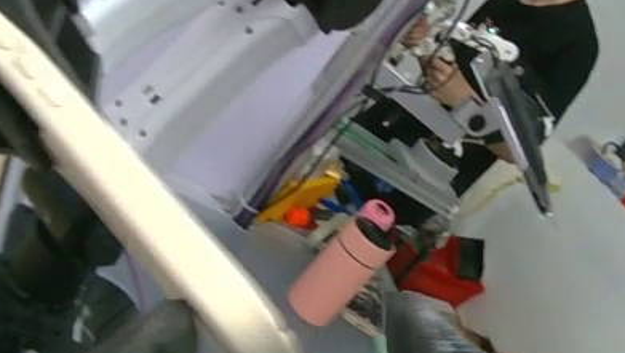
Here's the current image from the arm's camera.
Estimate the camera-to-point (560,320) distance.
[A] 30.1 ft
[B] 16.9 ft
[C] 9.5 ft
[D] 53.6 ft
C
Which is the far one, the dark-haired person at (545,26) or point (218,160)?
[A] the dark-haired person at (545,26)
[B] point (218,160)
A
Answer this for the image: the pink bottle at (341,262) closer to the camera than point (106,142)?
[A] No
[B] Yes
A
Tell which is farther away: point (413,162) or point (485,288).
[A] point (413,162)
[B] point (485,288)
B
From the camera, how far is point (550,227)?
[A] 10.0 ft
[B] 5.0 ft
A
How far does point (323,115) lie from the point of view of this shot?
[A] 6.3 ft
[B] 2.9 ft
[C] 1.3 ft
B
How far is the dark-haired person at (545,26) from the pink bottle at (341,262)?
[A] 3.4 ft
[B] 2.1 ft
A
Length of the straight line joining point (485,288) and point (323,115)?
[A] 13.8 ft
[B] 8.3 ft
B
